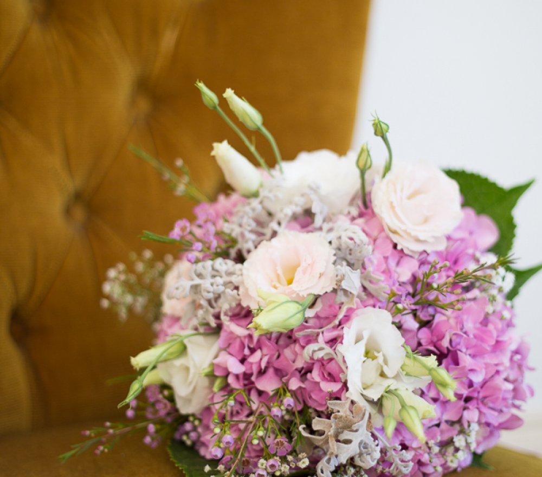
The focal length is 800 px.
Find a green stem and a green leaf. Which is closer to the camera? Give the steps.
Green stem: at (169, 174), depth ≈ 65.5 cm
Green leaf: at (491, 204), depth ≈ 57.7 cm
Comparison: 57.7 < 65.5
Closer: green leaf
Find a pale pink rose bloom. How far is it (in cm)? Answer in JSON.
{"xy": [288, 268], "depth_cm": 51.3}
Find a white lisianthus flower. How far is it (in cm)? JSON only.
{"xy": [320, 176], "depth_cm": 55.9}
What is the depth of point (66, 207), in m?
0.680
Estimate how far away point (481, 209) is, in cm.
58.1
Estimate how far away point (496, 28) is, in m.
0.861
